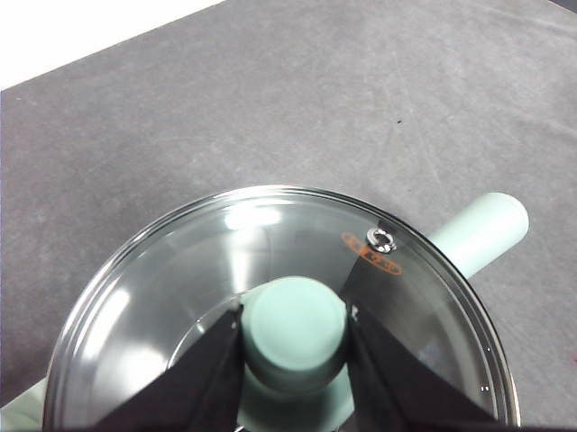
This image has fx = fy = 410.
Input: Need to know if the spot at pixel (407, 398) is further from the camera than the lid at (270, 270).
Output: nope
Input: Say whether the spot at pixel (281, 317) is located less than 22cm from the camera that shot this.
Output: yep
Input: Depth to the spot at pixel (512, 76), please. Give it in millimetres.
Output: Somewhere near 488mm.
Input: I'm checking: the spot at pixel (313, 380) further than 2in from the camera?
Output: yep
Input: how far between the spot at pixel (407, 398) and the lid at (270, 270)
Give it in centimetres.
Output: Somewhere around 11.5cm.
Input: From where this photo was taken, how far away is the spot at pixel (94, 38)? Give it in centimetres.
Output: It's 44.6cm away.
